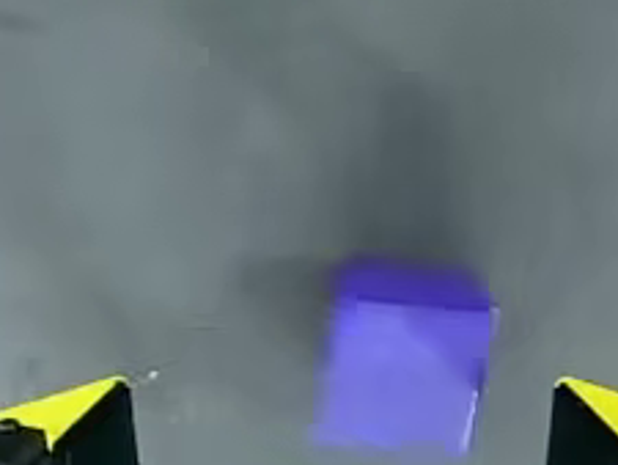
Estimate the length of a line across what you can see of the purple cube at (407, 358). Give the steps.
Physical size ≈ 3.0 cm
Edges: (324, 347), (487, 369)
Size in pixels = √((487 − 324)² + (369 − 347)²) = 164 px
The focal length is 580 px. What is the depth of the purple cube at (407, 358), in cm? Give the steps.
Depth = focal length × physical size ÷ size in pixels = 580 × 3.0 ÷ 164 = 10.6 cm
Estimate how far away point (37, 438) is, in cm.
7.2
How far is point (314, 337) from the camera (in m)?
0.135
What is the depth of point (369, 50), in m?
0.128
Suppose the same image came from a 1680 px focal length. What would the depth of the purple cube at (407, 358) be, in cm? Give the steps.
Depth = focal length × physical size ÷ size in pixels = 1680 × 3.0 ÷ 164 = 30.7 cm
